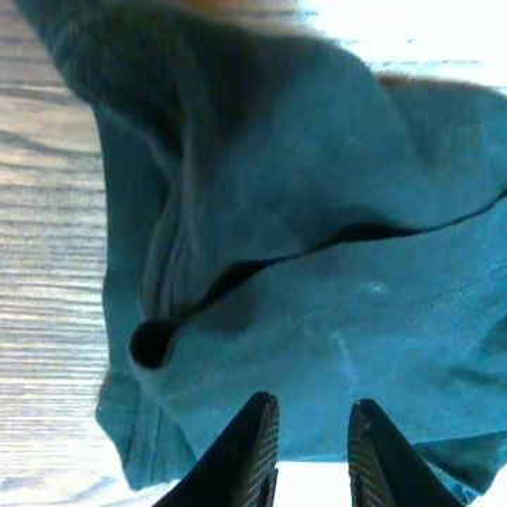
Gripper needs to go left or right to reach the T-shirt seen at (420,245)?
Right
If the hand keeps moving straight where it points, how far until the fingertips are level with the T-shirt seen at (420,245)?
Approx. 4 centimeters
